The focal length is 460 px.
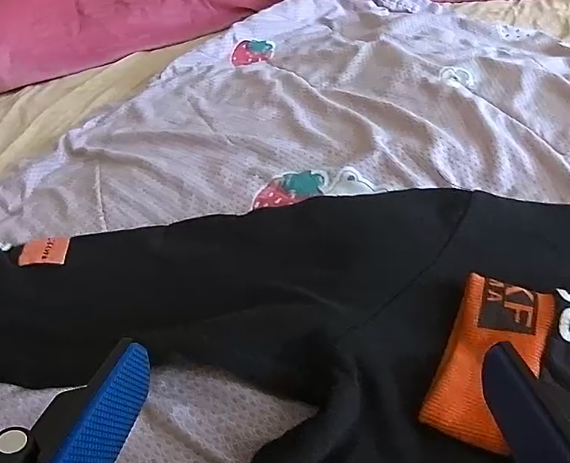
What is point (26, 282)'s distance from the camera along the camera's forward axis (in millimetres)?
293

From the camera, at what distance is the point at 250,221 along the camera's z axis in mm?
298

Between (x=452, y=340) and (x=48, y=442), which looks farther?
(x=452, y=340)

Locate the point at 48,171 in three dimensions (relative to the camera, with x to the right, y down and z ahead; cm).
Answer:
(-24.5, -6.0, 42.7)

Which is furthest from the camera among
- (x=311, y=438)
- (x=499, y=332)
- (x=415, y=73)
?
(x=415, y=73)

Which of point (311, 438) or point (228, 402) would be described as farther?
point (228, 402)

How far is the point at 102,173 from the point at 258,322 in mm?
246

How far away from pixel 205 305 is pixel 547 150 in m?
0.273

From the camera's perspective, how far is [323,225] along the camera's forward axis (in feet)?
0.916

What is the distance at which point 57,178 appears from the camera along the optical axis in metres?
0.408

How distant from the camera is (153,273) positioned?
0.282m

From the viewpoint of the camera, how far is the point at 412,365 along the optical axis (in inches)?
8.06

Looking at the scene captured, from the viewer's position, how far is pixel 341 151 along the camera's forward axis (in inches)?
13.66

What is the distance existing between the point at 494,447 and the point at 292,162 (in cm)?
24.7

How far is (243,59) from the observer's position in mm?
556

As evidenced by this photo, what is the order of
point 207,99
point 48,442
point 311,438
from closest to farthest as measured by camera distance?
point 48,442 < point 311,438 < point 207,99

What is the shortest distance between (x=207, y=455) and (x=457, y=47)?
1.568ft

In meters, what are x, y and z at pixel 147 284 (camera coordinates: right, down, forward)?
(-0.085, 0.033, 0.276)

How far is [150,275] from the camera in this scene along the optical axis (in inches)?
11.09

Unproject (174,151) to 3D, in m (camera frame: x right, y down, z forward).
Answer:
(-0.097, -0.069, 0.389)

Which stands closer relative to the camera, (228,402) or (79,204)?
(228,402)

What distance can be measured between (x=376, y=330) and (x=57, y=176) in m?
0.349

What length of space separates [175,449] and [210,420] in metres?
0.023
